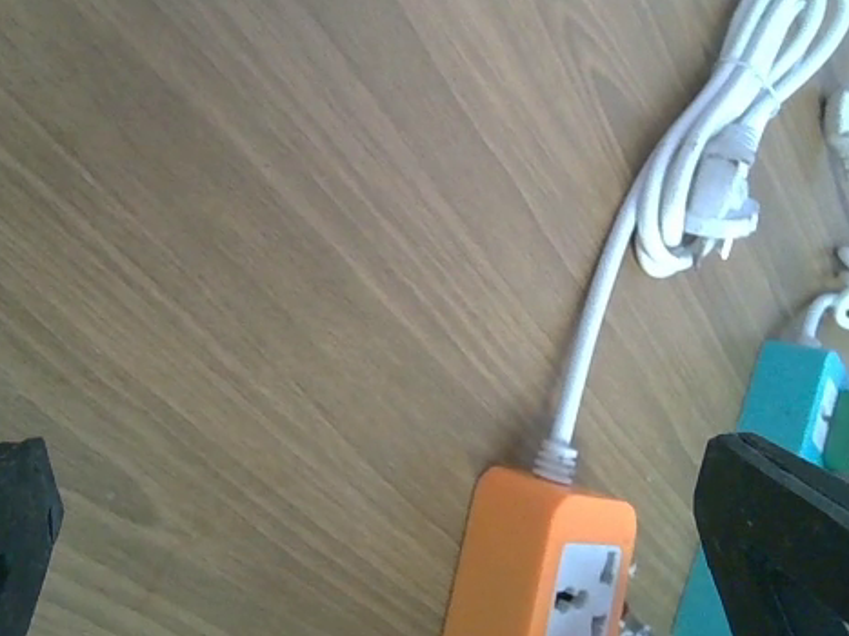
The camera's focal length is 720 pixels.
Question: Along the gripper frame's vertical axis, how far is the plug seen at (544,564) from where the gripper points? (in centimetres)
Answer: Go 10.8 centimeters down.

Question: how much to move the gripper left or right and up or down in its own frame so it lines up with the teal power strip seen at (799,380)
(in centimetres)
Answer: Move the gripper 20.6 centimeters right and 14.3 centimeters down.

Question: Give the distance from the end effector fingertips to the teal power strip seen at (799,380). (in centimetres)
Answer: 32.4 centimeters, roughly.

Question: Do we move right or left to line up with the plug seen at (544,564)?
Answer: Pretty sure it's right.

